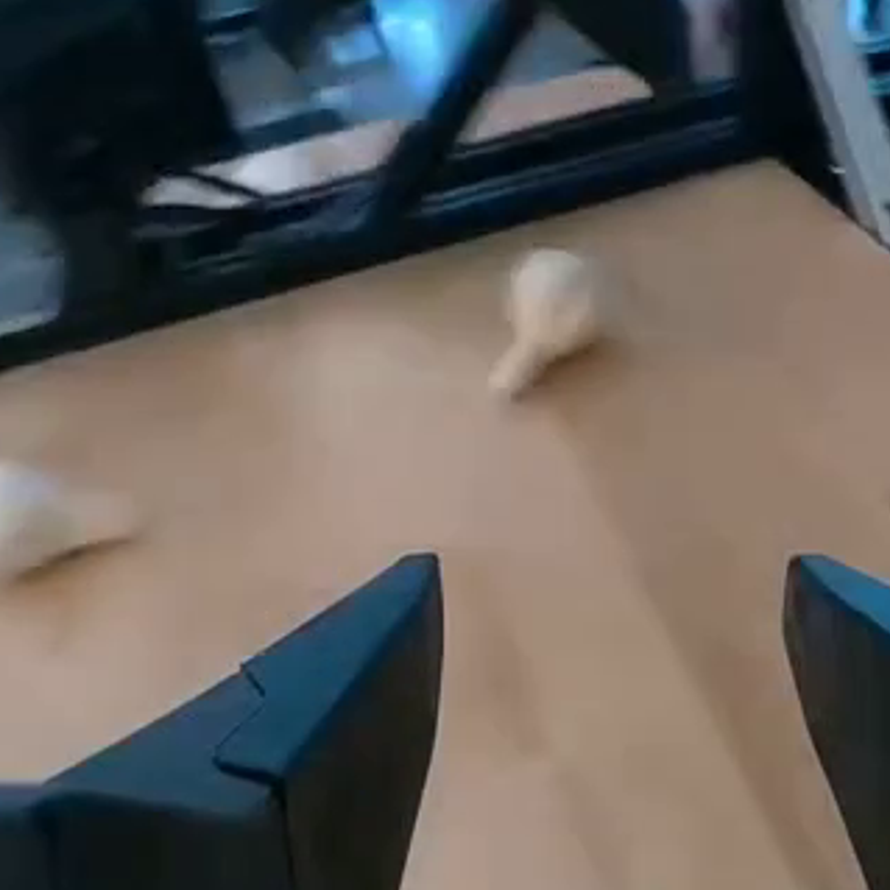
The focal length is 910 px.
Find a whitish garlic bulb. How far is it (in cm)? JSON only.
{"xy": [553, 280], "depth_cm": 37.5}
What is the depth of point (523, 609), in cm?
30.2
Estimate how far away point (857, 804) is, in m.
0.097
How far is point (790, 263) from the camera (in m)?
0.433
